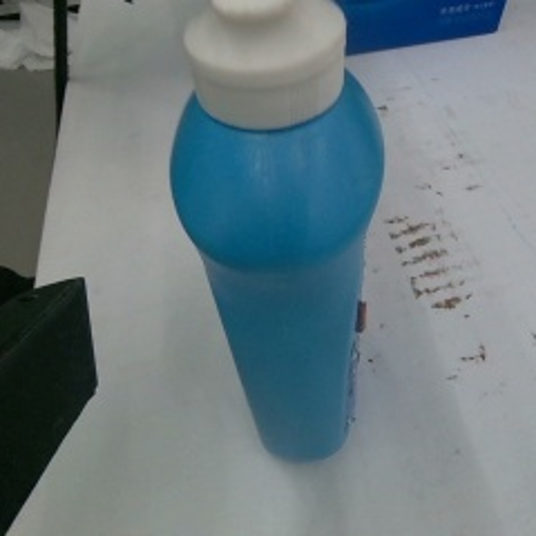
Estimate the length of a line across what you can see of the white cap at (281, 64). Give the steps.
True size ≈ 2.9 cm
Edge pixels: (190, 64), (342, 64)
Size in pixels = 342 − 190 = 152 px
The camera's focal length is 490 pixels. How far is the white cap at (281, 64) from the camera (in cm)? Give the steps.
Depth = focal length × true size / size in pixels = 490 × 2.9 / 152 = 9.3 cm
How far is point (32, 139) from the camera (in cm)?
148.5
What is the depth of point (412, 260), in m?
0.291
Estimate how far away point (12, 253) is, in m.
1.219
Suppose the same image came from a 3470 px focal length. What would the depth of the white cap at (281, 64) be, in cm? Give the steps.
Depth = focal length × true size / size in pixels = 3470 × 2.9 / 152 = 66.2 cm
